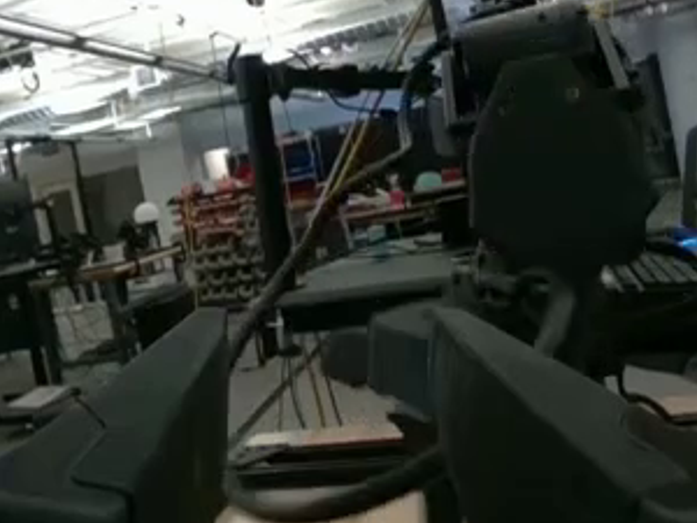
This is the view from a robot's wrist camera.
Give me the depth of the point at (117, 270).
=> ~442.3cm
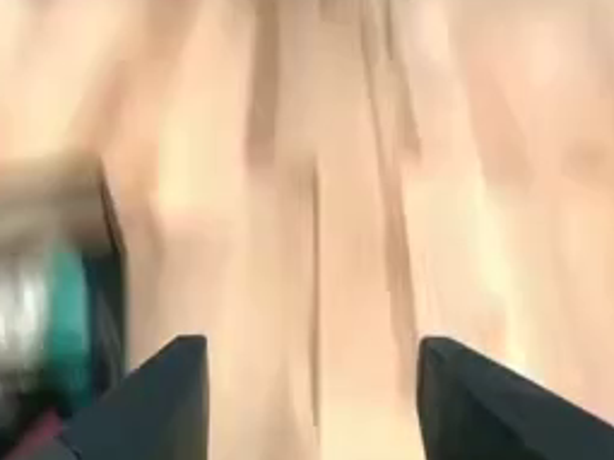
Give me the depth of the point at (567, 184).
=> ~46.8cm
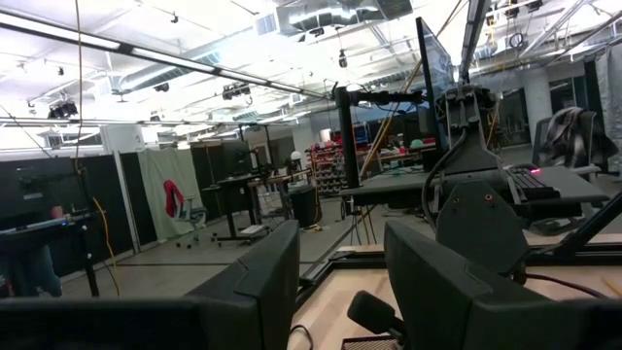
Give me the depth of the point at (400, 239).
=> ~8.7cm
